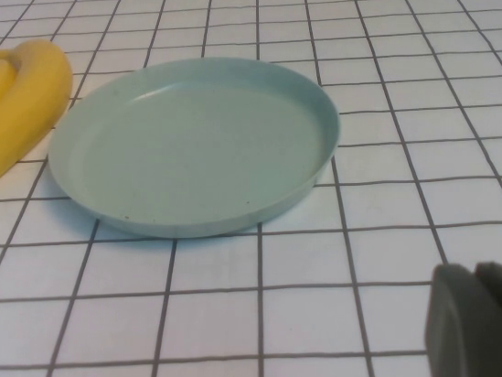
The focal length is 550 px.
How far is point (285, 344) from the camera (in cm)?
27.0
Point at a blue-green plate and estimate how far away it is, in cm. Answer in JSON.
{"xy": [192, 148], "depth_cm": 39.7}
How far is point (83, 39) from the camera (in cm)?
56.3
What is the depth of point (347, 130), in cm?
41.3
